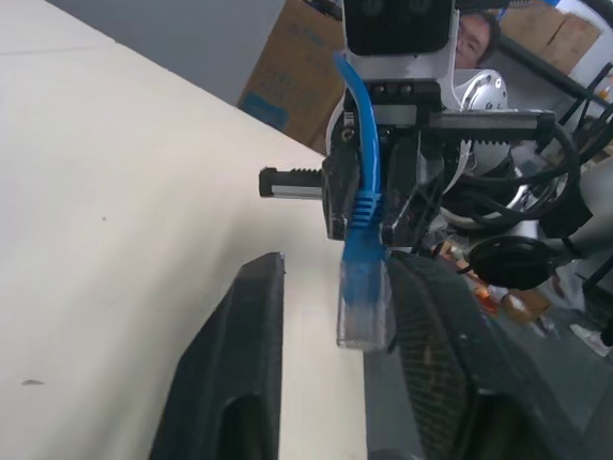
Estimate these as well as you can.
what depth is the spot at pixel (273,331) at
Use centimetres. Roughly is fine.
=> around 7 cm
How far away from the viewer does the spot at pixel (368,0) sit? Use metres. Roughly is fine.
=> around 0.15 m
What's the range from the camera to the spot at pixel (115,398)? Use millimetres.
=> around 178 mm
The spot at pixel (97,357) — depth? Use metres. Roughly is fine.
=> around 0.19 m
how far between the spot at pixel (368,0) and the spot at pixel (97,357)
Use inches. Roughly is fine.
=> around 7 in
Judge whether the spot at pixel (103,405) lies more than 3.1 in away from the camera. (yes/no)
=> yes
